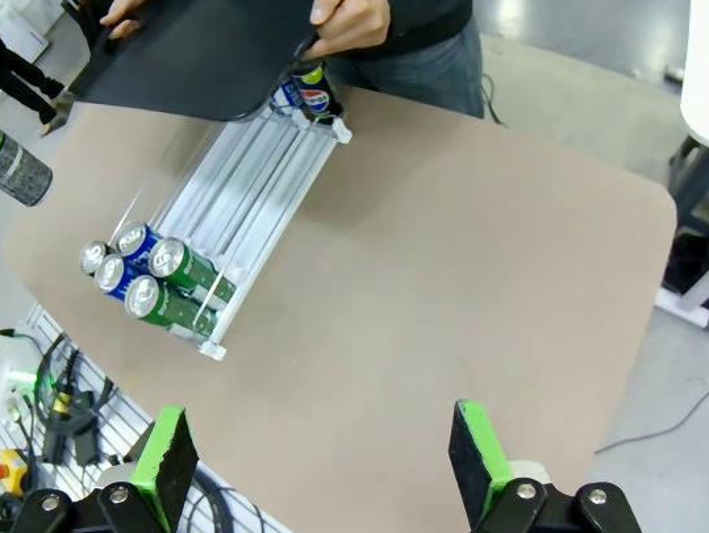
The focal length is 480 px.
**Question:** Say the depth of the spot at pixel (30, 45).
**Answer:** roughly 3100mm

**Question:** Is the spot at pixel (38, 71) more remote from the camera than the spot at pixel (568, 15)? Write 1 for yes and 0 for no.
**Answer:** 1

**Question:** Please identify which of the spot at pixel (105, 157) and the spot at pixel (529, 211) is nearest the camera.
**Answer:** the spot at pixel (529, 211)

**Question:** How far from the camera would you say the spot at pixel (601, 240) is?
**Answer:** roughly 533mm

